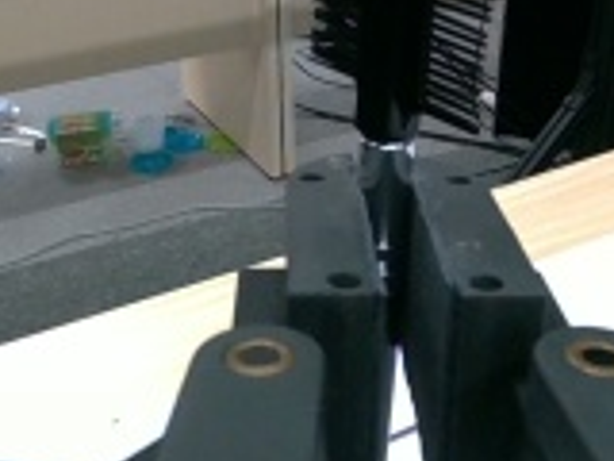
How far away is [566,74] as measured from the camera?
148.9cm

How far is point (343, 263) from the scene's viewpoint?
87 millimetres

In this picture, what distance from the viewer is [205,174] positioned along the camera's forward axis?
1.837 meters

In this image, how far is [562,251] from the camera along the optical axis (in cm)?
45.2

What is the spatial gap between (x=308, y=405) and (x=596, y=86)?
58.77 inches

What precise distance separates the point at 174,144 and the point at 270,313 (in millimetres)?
1870

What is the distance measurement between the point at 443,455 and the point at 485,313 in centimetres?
1.6

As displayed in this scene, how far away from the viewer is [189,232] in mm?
1639

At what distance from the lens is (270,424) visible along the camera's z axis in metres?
0.065

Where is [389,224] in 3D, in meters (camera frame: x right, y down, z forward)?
(0.011, -0.001, 0.115)

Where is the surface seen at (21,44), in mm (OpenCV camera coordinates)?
(-494, -322, 1421)

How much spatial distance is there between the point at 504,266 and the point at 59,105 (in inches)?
86.40

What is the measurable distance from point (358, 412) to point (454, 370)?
11 millimetres

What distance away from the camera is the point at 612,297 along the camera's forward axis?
0.393 meters

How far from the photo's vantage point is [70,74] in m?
1.488

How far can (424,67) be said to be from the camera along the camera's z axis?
12.2 centimetres

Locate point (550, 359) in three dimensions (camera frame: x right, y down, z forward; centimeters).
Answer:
(2.1, 1.1, 7.4)
